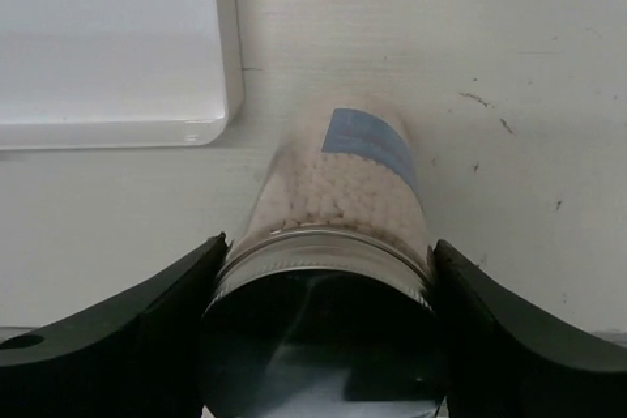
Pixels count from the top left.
The off-center distance of the white tray seen at (85, 29) from the gripper centerline is 12.0 cm left.
